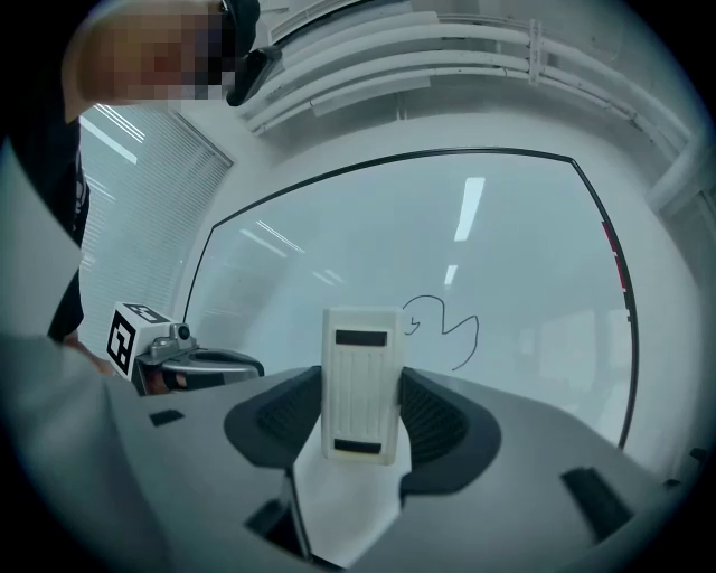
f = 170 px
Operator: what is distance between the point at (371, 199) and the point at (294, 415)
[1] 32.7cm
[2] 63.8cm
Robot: 1
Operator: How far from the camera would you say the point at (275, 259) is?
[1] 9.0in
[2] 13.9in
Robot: 2
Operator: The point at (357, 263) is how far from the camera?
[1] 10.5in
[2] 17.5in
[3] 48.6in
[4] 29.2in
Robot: 1
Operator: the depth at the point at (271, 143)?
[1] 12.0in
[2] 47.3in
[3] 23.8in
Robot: 2
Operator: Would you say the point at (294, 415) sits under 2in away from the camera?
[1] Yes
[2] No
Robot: 2
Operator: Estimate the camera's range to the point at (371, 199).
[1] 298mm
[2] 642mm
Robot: 1
